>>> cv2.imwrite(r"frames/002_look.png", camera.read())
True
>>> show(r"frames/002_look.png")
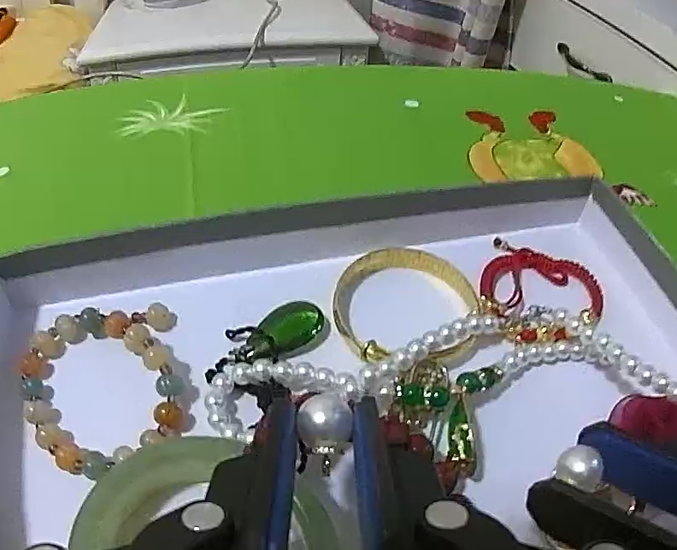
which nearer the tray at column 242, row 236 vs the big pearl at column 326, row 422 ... the big pearl
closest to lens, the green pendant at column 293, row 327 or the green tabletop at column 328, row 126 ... the green pendant
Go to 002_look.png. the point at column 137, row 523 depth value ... 5.6 inches
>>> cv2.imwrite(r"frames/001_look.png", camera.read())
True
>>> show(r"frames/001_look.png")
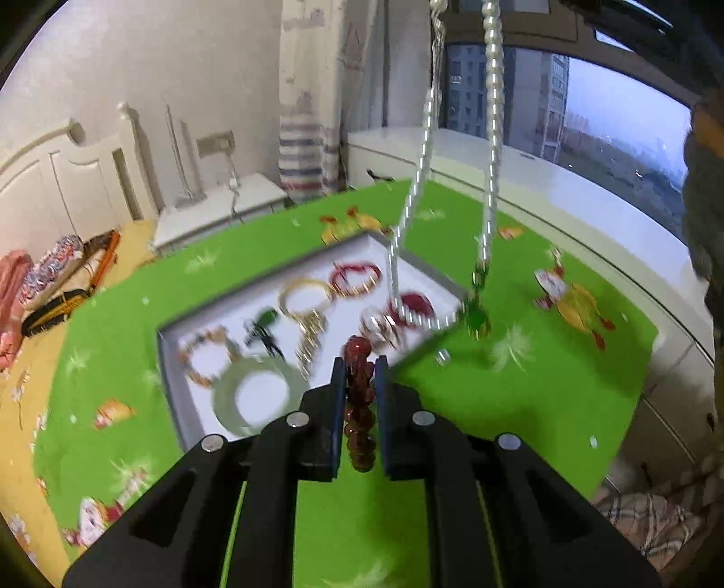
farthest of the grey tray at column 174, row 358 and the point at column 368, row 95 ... the point at column 368, row 95
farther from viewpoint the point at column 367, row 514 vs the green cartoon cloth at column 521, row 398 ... the green cartoon cloth at column 521, row 398
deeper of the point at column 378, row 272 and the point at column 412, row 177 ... the point at column 412, row 177
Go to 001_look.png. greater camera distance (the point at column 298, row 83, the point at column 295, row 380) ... the point at column 298, row 83
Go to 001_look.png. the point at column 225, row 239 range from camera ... 16.7 inches
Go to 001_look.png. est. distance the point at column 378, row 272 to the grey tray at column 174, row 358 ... 9.9 inches
